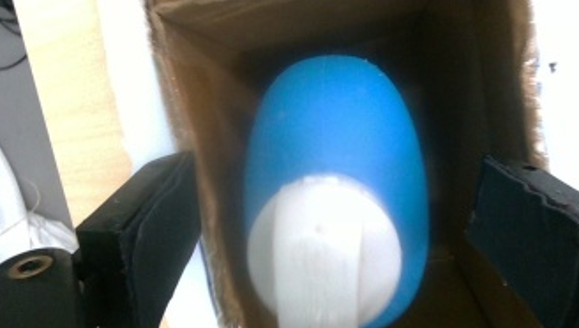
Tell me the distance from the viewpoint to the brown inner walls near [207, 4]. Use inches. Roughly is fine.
4 inches
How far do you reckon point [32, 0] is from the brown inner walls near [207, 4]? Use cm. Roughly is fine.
30 centimetres
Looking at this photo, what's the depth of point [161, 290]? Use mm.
80 millimetres
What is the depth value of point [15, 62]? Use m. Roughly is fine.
1.06 metres
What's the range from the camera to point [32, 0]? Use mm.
318 millimetres
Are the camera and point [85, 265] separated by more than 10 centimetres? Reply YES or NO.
NO
